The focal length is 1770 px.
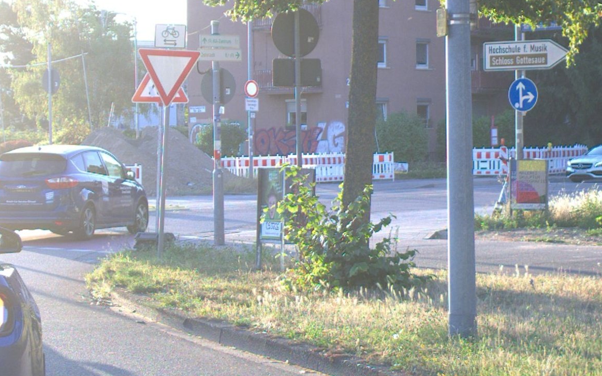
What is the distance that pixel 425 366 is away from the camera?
1111 centimetres

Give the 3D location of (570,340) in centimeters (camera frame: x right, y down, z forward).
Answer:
(192, 108, 1269)

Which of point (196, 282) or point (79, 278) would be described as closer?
point (196, 282)

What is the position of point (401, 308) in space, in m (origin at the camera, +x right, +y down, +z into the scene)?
(0.86, 1.02, 15.18)

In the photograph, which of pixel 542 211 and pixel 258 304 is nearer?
pixel 258 304

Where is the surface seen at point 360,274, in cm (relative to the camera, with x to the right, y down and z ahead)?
(59, 85, 1761)

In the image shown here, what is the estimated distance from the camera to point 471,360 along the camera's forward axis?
445 inches

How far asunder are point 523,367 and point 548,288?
638 cm

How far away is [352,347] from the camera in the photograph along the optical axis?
482 inches

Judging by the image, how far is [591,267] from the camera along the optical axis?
20789 millimetres

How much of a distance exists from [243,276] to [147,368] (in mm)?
7432

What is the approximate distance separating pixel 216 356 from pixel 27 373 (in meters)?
6.04

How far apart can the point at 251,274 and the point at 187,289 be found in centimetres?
246

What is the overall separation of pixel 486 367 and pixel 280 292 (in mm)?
6700

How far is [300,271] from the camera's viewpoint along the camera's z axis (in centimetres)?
2048

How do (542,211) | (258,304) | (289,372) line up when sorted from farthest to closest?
(542,211), (258,304), (289,372)

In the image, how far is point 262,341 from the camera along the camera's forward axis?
1334 cm

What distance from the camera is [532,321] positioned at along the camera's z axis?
1412 cm

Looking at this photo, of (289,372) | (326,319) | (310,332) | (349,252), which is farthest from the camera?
(349,252)

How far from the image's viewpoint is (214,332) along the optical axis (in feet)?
47.4

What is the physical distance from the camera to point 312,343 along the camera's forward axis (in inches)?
501

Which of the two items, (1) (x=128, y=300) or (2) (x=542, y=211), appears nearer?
(1) (x=128, y=300)

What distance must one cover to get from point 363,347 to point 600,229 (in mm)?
17110
